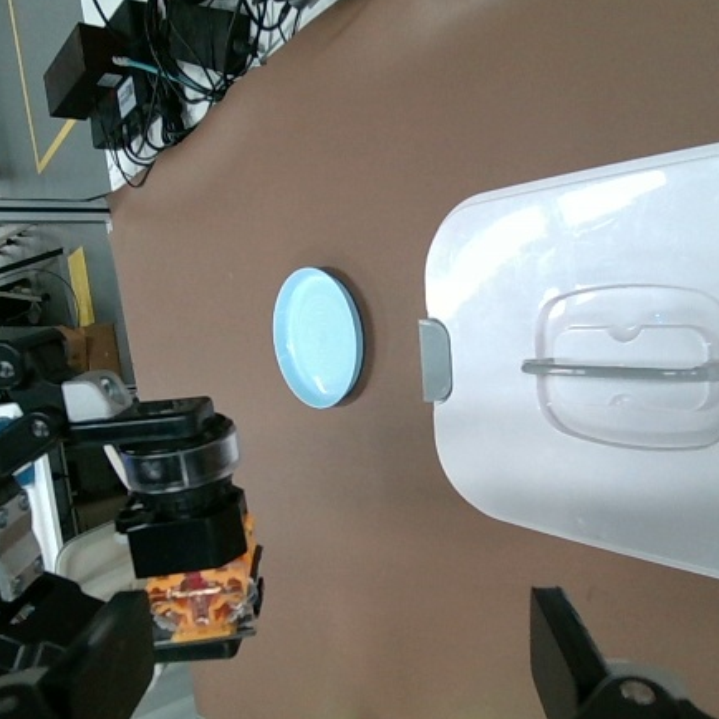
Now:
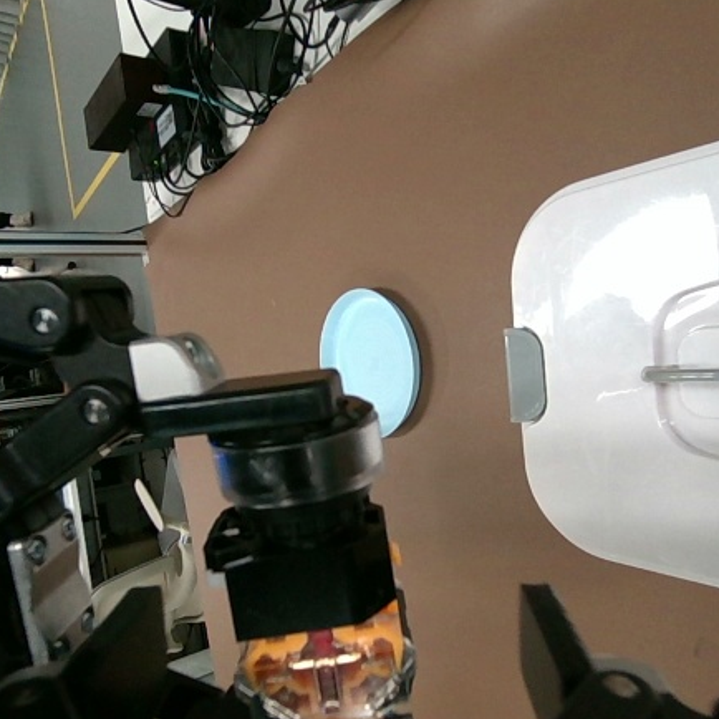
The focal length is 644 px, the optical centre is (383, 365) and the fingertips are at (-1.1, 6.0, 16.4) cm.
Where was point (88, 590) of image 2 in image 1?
[39, 545]
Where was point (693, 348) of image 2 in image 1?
[565, 344]
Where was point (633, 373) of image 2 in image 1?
[519, 364]
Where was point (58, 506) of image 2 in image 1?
[17, 487]
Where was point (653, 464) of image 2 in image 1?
[533, 440]
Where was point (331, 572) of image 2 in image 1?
[198, 534]
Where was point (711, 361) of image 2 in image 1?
[577, 357]
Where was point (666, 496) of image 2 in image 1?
[543, 467]
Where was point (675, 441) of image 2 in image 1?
[550, 421]
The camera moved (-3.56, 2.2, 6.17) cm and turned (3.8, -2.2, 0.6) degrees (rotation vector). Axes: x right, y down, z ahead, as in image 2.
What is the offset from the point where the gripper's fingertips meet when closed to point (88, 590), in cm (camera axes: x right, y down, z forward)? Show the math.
Match in image 1: (39, 545)
Lens distortion: small
Corrected for the turn = (39, 545) rotated by (-3.8, 2.2, -0.6) degrees = (65, 591)
Shift in x = 65 - 88 = -23 px
Pixels from centre = 65 - 383 = -318 px
Depth = (focal length * move right - pixels from centre * move ahead) / shift = (644 * (-3.56) - (-318) * 6.17) / (-23) = (-2292.64 - (-1962.06)) / (-23) = -330.58 / (-23) = 14.4 cm
Right of the camera = (x - centre x) * depth / focal length = (88 - 383) * 14.4 / 644 = -6.6 cm
Down from the camera = (y - centre y) * depth / focal length = (590 - 365) * 14.4 / 644 = 5.0 cm
From the fingertips = (right, down, depth) - fingertips = (-6.6, 5.0, 14.4) - (-1.1, 6.0, 16.4) = (-5.5, -1.0, -2.0) cm
Would the fingertips close on that exact spot? no
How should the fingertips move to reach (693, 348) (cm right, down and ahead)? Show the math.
Match in image 1: (565, 344)
Lens distortion: small
Corrected for the turn = (565, 344) rotated by (-3.8, 2.2, -0.6) degrees = (592, 385)
Shift in x = 592 - 693 = -101 px
Pixels from centre = 592 - 383 = 209 px
Depth = (focal length * move right - pixels from centre * move ahead) / shift = (644 * (-3.56) - 209 * 6.17) / (-101) = (-2292.64 - 1289.53) / (-101) = -3582.17 / (-101) = 35.5 cm
Right of the camera ~ 17.2 cm
Down from the camera ~ -0.9 cm
From the fingertips = (right, down, depth) - fingertips = (17.2, -0.9, 35.5) - (-1.1, 6.0, 16.4) = (18.3, -6.9, 19.1) cm
Would the fingertips close on that exact spot? no
